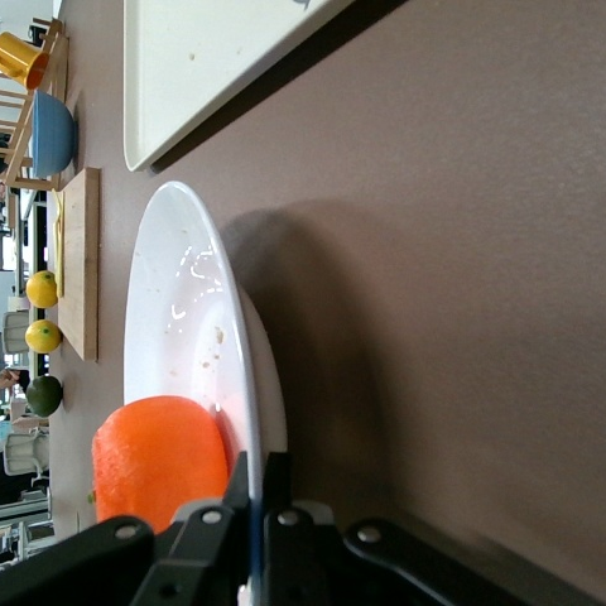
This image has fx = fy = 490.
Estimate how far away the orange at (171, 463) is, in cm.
20.0
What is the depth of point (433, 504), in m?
0.136
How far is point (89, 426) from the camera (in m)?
0.673
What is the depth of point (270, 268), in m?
0.216
